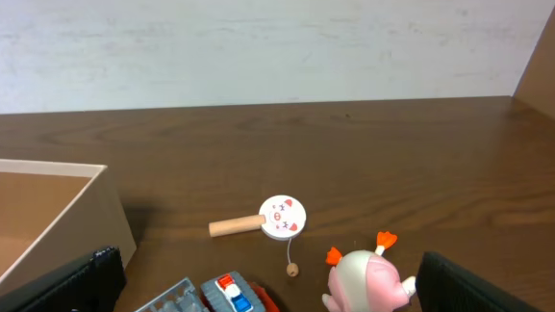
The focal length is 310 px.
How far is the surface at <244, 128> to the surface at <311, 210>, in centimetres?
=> 22.3
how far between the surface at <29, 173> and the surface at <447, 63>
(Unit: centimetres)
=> 67.1
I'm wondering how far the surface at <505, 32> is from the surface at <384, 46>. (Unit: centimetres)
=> 22.3
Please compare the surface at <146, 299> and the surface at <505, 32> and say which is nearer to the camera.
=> surface at <146, 299>
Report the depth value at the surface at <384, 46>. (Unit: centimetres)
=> 58.0
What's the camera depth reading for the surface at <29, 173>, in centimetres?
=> 25.7
